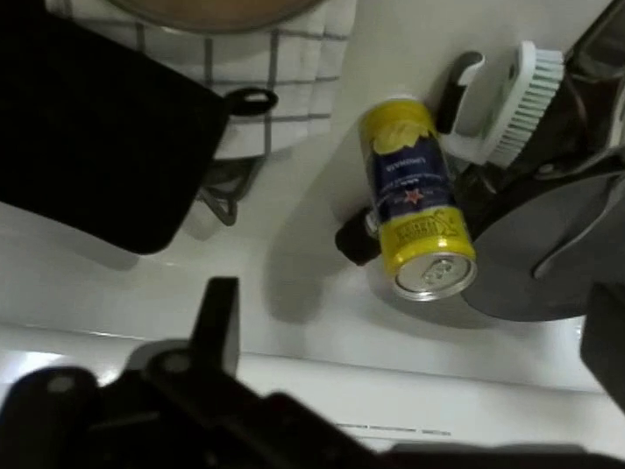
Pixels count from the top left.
Query: Say which is more distant from the camera: pixel (x=469, y=293) or the yellow can at (x=418, y=182).
Result: pixel (x=469, y=293)
Query: Which is further off, pixel (x=453, y=216) or pixel (x=303, y=410)?
Result: pixel (x=453, y=216)
Query: is pixel (x=554, y=81) closer than 41 inches to the camera
Result: yes
Query: Estimate how far from the lens pixel (x=485, y=141) is. (in inches)
Result: 19.4 inches
Query: How far away does pixel (x=222, y=209) sit from the point where this was shot? (in inches)
Result: 21.1 inches
Query: Give me the depth of pixel (x=607, y=374). (in inches)
Result: 5.9 inches
Query: Say how far the yellow can at (x=418, y=182) is from pixel (x=303, y=410). (in inches)
Result: 13.4 inches
